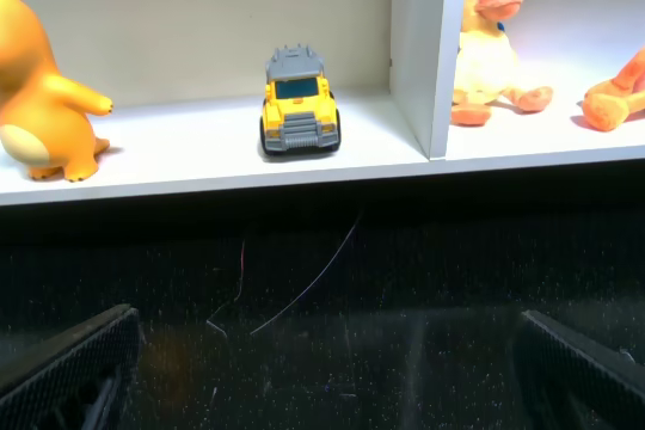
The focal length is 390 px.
Input: Determine the length of the yellow toy truck. Use a full sentence.
Output: The overall length of the yellow toy truck works out to 7.2 centimeters.
Input: How far is the yellow toy truck from where the picture was taken? Use a full sentence.
Output: The distance between the lens and the yellow toy truck is 26.5 centimeters.
Input: Tell me the width of the yellow toy truck in the real world. Use a full sentence.
Output: The yellow toy truck is approximately 5.0 centimeters in width.
